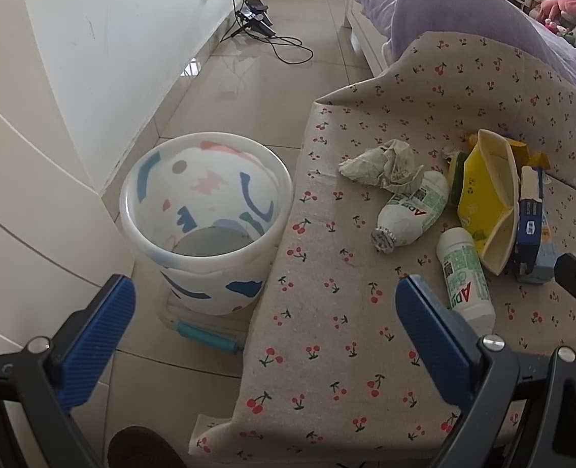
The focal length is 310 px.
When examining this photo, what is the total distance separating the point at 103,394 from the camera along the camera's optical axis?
0.416 metres

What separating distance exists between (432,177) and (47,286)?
0.460 metres

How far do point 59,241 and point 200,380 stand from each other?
321mm

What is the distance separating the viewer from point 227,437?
7.58 inches

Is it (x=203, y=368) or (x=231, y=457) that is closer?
(x=231, y=457)

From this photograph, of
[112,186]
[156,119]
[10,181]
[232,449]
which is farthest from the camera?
[156,119]

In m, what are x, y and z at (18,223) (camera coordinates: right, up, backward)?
(-0.283, -0.001, -0.239)

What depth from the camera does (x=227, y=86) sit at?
1.005 metres

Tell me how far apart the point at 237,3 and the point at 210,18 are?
519mm

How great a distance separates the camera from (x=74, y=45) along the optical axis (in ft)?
1.238

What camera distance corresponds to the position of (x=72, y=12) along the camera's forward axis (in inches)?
13.31

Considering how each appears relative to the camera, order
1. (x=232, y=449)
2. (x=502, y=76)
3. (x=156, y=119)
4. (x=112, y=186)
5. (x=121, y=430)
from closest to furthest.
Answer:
(x=232, y=449) < (x=502, y=76) < (x=121, y=430) < (x=112, y=186) < (x=156, y=119)

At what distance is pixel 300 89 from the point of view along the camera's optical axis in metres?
1.020

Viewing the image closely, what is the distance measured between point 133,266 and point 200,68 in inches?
34.42

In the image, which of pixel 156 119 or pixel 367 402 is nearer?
pixel 367 402

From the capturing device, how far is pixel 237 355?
513mm

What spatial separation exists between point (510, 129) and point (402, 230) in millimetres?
269

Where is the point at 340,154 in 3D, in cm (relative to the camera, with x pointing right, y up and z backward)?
(6.1, 9.0, -34.7)

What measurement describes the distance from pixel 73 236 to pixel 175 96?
0.701m

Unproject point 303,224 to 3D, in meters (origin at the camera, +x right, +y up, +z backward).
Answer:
(0.014, 0.009, -0.288)

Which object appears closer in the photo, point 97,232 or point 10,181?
point 10,181

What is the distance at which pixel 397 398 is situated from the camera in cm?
20.6

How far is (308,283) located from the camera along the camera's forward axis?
0.256 m
